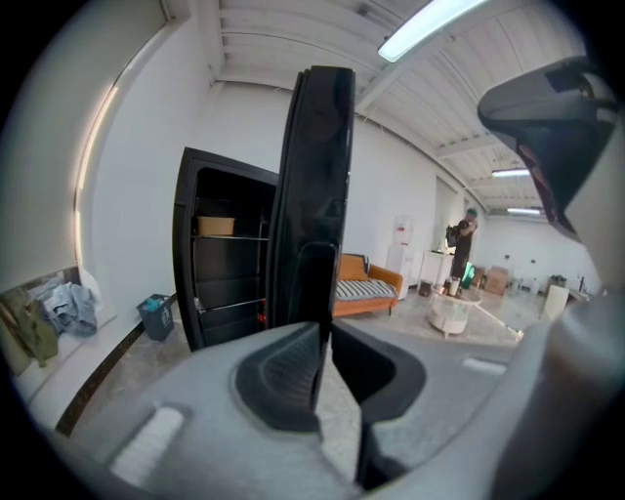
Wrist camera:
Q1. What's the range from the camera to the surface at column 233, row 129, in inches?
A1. Roughly 49.1 in.

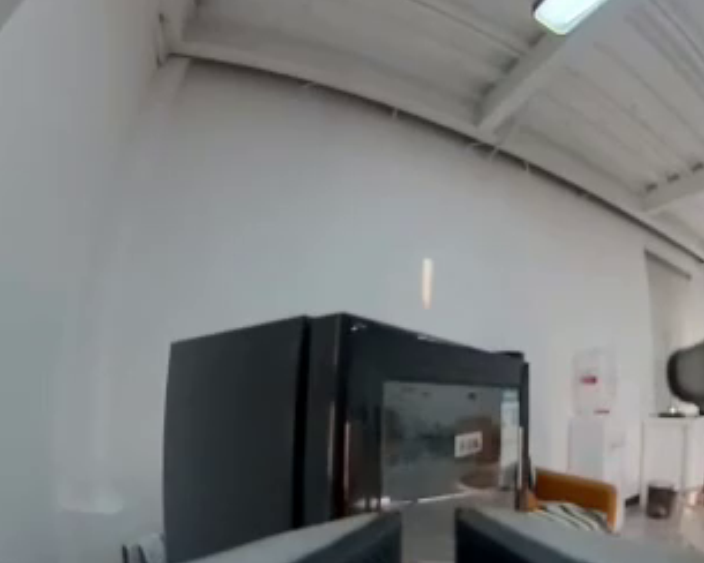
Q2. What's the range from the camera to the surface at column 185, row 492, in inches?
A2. Roughly 13.7 in.

